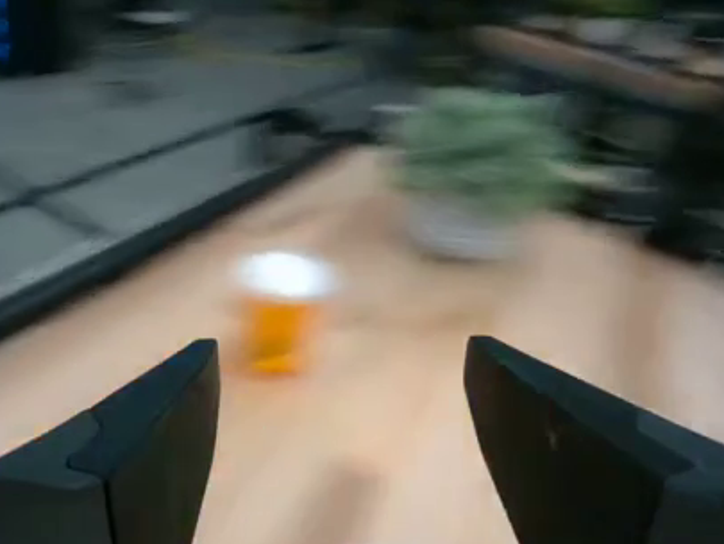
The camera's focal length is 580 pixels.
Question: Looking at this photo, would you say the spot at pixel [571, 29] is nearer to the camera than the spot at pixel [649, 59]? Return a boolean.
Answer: False

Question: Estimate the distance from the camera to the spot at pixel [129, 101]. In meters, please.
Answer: 3.1

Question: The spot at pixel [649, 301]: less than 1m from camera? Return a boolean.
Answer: True

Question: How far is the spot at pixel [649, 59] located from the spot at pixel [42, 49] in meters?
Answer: 3.0

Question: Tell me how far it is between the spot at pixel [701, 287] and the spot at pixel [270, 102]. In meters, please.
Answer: 3.3

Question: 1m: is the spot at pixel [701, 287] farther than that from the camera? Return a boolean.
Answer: False

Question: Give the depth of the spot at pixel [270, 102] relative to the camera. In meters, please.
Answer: 3.6

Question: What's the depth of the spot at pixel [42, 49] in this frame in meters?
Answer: 3.0

